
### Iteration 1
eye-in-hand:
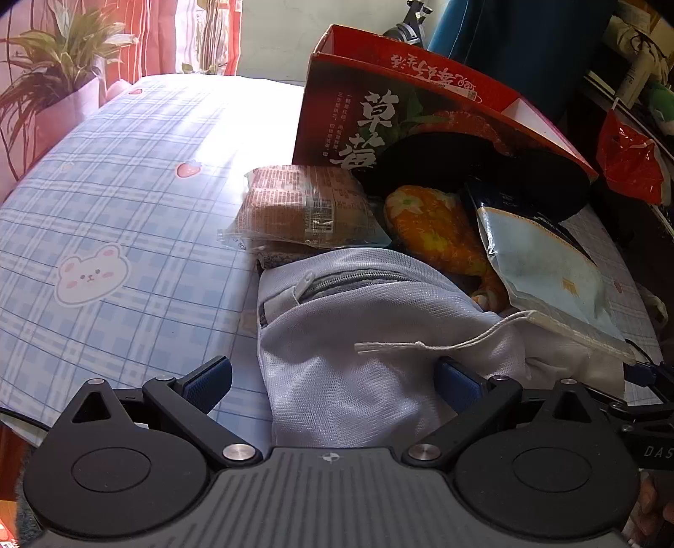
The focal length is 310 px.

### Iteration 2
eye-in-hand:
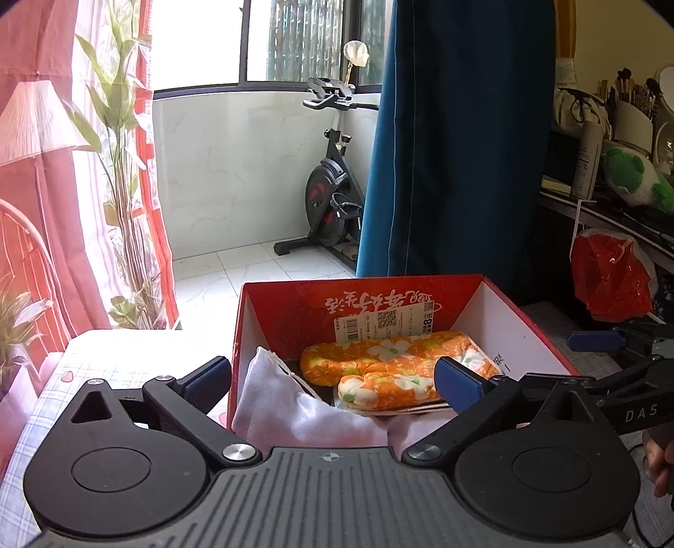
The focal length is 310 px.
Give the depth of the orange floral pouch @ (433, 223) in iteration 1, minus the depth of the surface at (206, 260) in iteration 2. -161.2 cm
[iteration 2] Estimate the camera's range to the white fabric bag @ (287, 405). 20.1 cm
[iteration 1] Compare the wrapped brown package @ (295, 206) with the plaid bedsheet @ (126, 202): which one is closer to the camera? The wrapped brown package
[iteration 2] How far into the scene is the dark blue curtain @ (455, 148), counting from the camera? 40.5 cm
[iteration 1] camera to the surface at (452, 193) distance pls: 25.5 cm
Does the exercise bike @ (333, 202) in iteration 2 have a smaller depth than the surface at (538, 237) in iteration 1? No
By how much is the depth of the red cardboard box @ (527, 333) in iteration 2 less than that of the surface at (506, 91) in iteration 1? 6.2 cm
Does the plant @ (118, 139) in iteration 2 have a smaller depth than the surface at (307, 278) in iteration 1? No
